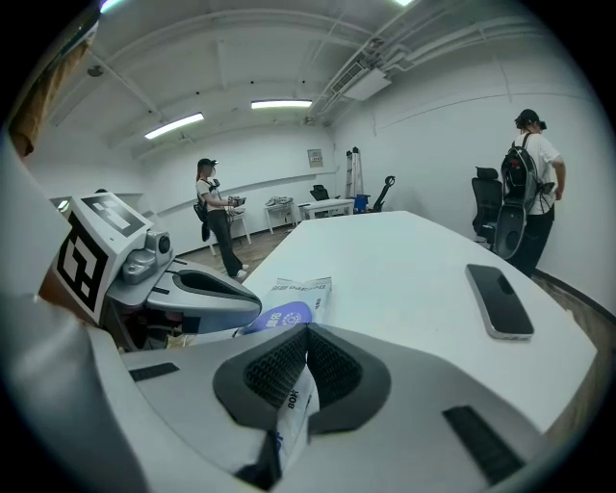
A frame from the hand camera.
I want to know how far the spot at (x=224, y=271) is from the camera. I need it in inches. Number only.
88.7
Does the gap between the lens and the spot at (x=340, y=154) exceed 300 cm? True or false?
true
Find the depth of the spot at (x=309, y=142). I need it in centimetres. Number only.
372.7
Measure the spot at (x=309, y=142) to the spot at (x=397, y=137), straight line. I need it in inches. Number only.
101.3
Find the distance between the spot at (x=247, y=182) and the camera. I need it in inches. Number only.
140.6
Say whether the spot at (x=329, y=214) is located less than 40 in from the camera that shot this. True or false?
false
